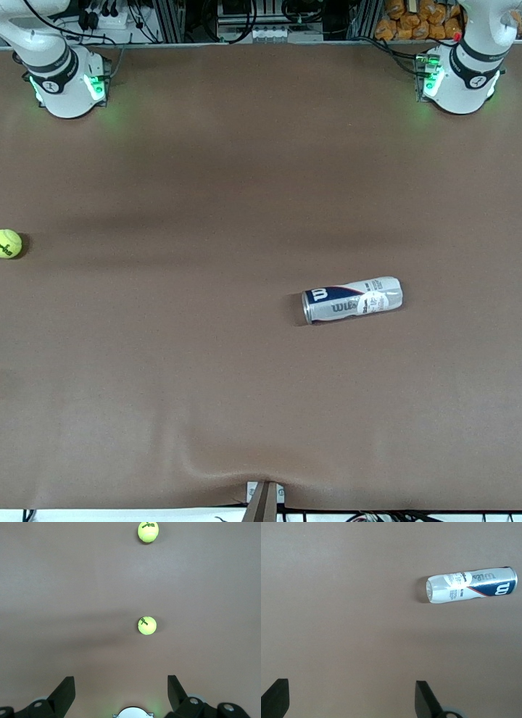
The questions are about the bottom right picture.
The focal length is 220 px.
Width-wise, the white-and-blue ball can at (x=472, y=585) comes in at 0.067 meters.
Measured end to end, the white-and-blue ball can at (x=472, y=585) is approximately 0.222 meters.
